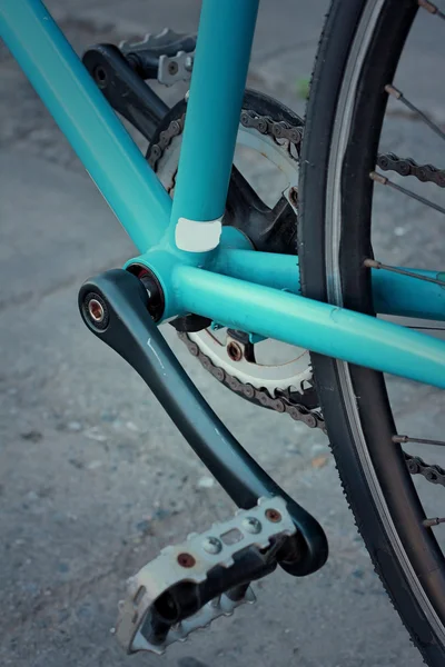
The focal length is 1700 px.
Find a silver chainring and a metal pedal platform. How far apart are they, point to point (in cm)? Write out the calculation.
Silver chainring: pixel (217, 342), depth ≈ 99.6 cm
Metal pedal platform: pixel (203, 577), depth ≈ 77.3 cm
Difference in the image plane ≈ 10.6 cm
Depth difference = 99.6 - 77.3 = 22.3 cm
Distance = √(difference in the image plane² + depth difference²) = √(10.6² + 22.3²) = 24.7 cm
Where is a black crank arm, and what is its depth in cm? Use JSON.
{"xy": [186, 402], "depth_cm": 85.1}
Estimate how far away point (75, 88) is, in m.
0.93
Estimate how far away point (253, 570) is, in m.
0.79
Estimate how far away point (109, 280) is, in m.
0.88
